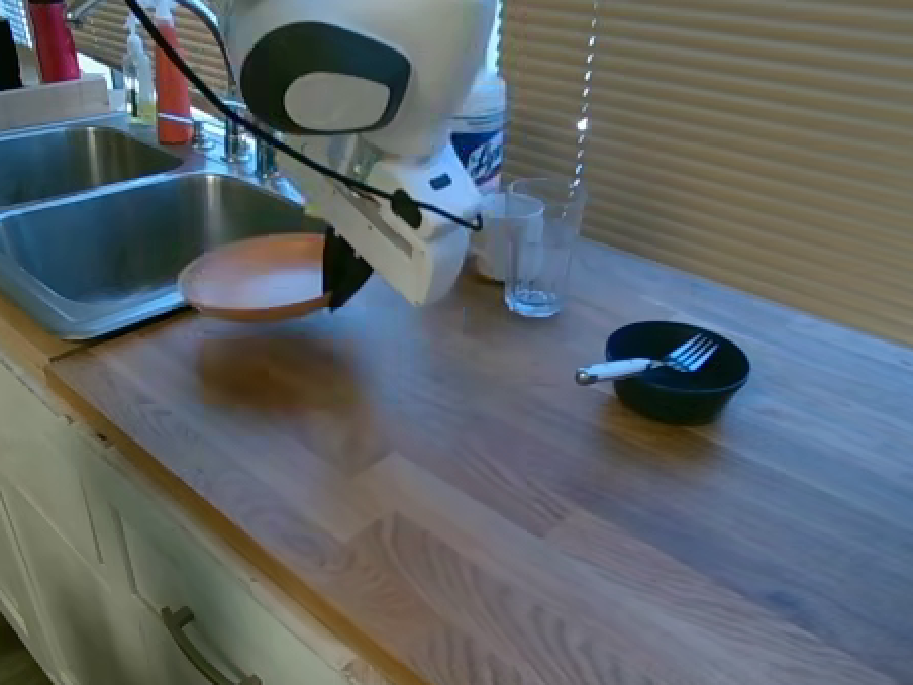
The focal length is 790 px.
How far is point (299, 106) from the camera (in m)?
0.495
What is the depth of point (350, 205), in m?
0.654
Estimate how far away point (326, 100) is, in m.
0.495
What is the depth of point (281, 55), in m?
0.473
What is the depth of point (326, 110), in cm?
50.1
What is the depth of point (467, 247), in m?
0.622
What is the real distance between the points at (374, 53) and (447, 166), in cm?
13.5
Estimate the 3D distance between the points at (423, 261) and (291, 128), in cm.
15.3
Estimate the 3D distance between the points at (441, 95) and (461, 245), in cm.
12.3
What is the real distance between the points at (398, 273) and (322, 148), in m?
0.120
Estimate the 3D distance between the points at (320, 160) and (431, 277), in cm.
14.7
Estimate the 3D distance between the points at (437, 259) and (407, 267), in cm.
4.1
